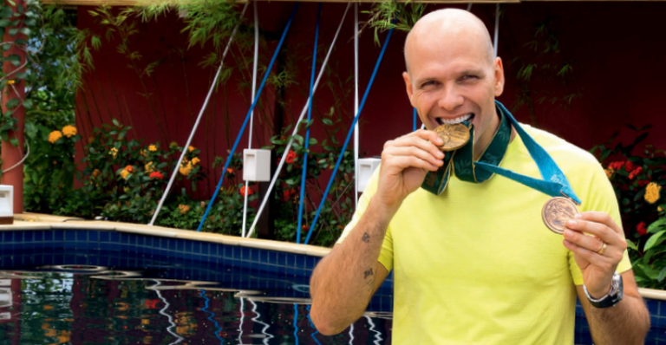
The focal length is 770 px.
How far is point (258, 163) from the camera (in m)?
6.441
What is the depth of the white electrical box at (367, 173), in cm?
587.9
